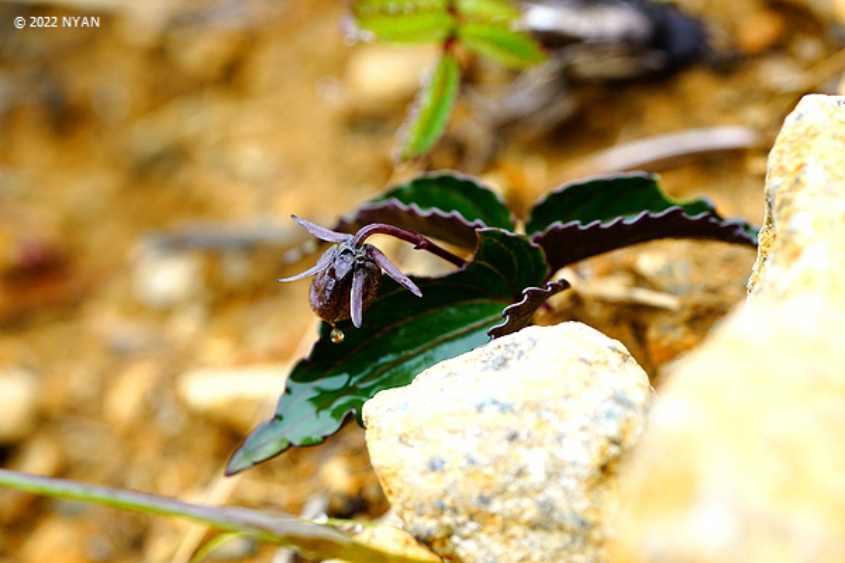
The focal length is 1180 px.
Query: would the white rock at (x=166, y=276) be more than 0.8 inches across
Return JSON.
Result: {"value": false}
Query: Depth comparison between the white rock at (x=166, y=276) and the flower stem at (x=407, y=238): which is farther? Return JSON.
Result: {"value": "white rock"}
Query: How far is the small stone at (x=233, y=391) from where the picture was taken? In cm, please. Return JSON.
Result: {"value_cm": 13.7}
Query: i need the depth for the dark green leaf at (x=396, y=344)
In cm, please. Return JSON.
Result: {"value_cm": 11.2}
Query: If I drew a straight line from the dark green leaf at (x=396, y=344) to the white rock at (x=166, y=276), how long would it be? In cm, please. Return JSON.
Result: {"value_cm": 6.7}
